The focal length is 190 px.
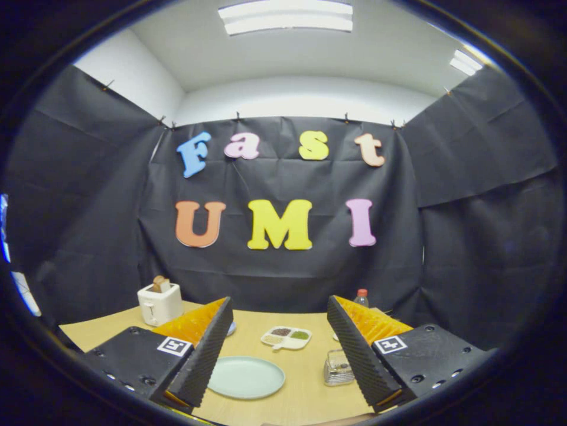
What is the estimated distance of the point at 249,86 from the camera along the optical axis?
1591 millimetres

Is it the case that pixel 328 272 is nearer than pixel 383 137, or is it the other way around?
pixel 328 272

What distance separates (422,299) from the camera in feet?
2.517

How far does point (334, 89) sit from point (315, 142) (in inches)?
39.50

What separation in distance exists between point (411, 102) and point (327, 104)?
1139mm

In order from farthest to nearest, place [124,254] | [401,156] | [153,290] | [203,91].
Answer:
[203,91], [401,156], [124,254], [153,290]

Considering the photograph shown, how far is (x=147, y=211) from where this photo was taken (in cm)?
96.8

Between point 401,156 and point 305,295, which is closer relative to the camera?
point 305,295

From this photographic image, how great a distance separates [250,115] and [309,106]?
1.711 ft

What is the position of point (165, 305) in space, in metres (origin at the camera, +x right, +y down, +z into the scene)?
(-0.407, 0.357, 0.479)

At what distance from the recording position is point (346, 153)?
119.2 centimetres

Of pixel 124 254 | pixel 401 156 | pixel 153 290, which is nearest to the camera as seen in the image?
pixel 153 290

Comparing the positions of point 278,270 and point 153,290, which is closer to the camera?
point 153,290

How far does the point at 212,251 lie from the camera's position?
3.252ft

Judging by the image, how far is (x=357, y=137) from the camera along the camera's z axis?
48.59 inches

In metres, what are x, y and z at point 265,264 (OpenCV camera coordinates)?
(-0.098, 0.319, 0.990)

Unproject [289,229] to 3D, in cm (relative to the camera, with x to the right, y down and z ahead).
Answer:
(3.4, 10.2, 104.7)

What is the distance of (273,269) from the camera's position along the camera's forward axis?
98.2 cm

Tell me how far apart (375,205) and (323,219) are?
1.131ft

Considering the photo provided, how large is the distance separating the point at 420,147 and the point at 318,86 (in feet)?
4.201

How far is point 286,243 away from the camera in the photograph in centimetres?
102.5

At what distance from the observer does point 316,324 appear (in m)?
0.649

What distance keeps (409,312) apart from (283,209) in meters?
1.076
